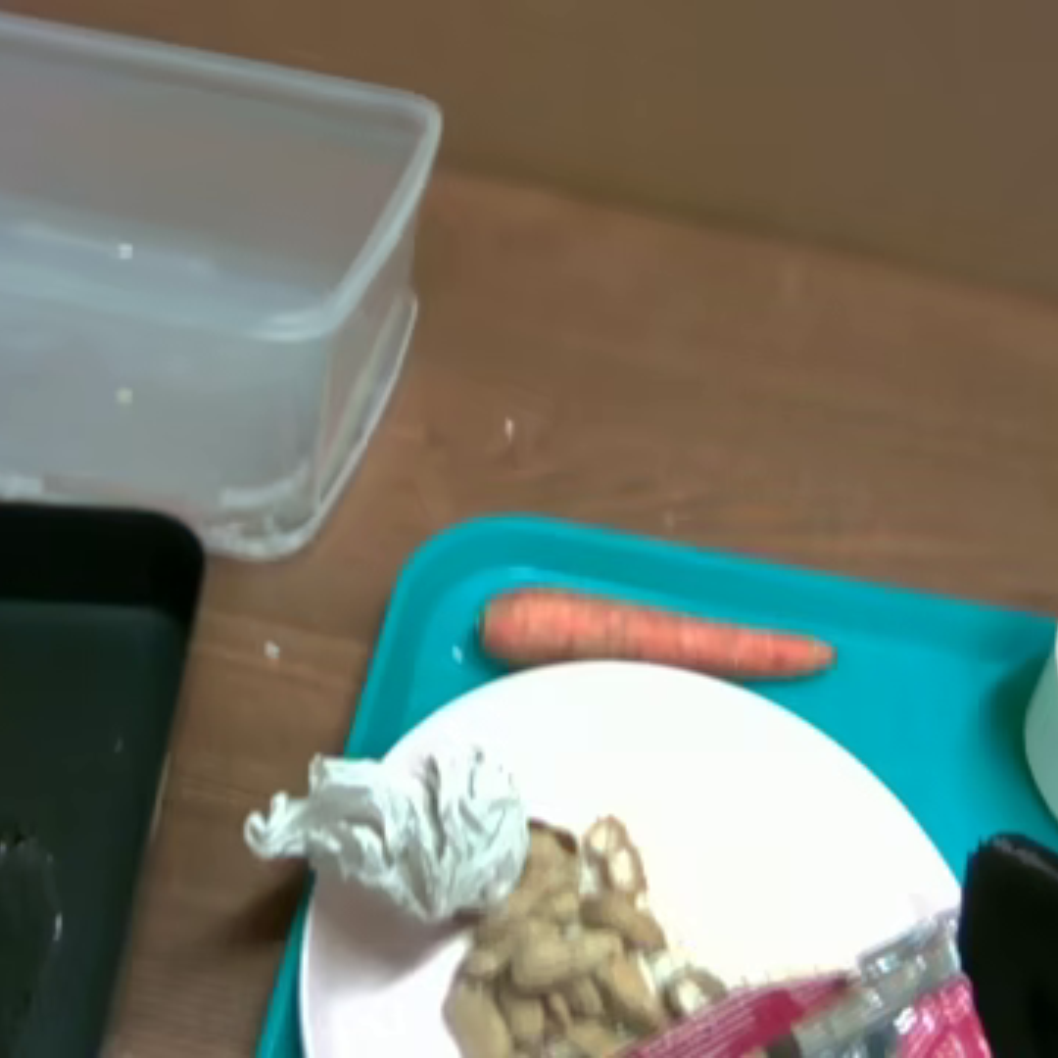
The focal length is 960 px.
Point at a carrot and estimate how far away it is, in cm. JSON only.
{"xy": [551, 627], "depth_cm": 31.6}
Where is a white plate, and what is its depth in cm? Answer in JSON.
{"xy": [792, 862], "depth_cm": 28.6}
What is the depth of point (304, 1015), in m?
0.228
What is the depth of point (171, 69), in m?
0.407
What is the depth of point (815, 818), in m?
0.296
